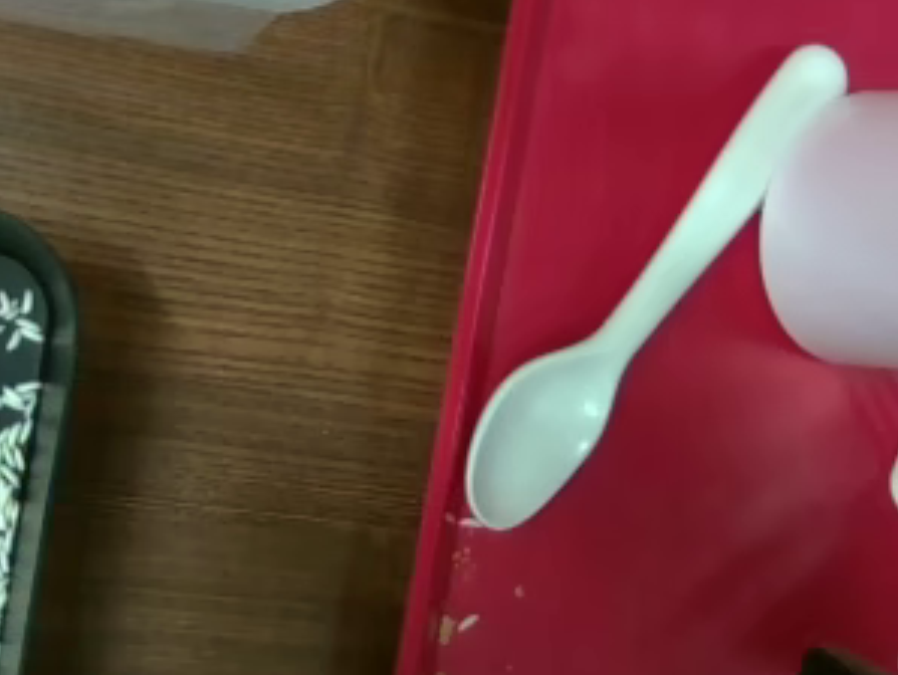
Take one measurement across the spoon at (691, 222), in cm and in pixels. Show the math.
Actual size ≈ 15.8 cm
Edge pixels: (474, 514), (824, 46)
Size in the image = √((824 − 474)² + (514 − 46)²) = 584 px
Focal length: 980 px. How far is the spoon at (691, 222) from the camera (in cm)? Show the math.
Depth = focal length × actual size ÷ size in the image = 980 × 15.8 ÷ 584 = 26.5 cm
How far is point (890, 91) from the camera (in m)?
0.277
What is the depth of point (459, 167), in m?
0.259
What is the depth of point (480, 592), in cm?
26.9
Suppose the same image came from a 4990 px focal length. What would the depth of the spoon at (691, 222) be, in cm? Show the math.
Depth = focal length × actual size ÷ size in the image = 4990 × 15.8 ÷ 584 = 135.0 cm
